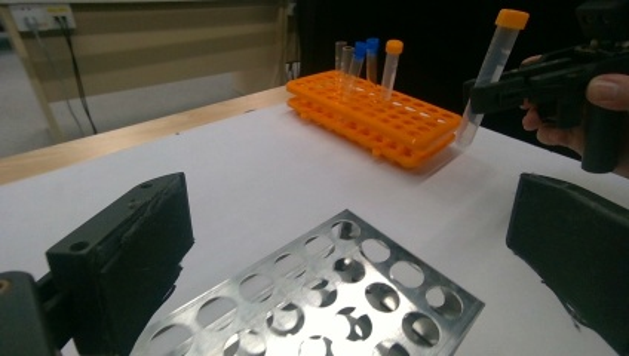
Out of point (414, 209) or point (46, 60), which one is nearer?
point (414, 209)

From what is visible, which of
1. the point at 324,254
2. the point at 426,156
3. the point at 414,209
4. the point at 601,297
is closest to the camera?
the point at 601,297

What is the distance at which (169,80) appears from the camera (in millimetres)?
1565

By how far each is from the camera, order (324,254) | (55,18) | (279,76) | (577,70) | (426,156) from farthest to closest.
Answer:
(279,76) > (55,18) > (426,156) > (577,70) > (324,254)

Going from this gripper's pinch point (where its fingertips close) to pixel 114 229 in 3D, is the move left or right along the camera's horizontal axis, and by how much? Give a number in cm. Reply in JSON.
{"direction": "left", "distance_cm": 4.9}

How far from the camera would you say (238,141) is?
17.29 inches

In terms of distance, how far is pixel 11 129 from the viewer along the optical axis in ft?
5.589

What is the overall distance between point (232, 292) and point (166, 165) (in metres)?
0.263

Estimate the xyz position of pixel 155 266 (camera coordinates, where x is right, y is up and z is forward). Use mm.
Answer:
(-36, -20, 73)

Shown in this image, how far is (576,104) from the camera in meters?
0.247

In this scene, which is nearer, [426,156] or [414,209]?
[414,209]

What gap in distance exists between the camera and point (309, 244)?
19.8 cm

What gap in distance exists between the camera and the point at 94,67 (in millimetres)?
1334

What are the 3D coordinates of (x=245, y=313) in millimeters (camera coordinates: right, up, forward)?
(-34, -67, 158)

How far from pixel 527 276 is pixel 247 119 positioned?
0.401 meters

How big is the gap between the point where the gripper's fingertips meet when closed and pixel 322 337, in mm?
83

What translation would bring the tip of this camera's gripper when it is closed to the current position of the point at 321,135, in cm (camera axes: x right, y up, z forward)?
(0.0, 6.3, 35.8)

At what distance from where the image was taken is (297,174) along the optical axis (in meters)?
0.387

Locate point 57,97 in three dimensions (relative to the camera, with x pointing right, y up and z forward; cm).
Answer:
(-104.7, 32.9, 129.9)

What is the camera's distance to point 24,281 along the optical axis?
53 mm

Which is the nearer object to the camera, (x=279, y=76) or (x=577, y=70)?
(x=577, y=70)

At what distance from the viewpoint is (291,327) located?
0.503 feet

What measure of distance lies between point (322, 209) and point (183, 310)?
0.649 ft

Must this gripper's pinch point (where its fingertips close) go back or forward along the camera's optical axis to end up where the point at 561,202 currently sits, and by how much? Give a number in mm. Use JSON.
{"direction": "back", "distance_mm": 34}

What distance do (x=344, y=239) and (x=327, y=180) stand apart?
181 mm

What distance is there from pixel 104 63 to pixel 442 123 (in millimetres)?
1466
